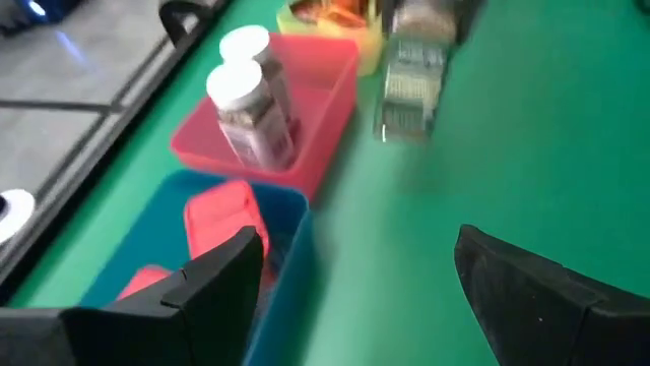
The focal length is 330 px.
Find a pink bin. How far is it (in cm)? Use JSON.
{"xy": [319, 59], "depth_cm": 40.3}
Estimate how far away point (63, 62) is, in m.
2.548
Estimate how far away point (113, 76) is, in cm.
230.8
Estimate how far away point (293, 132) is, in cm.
37.2
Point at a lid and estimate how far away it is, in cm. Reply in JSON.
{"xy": [245, 45], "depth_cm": 29.2}
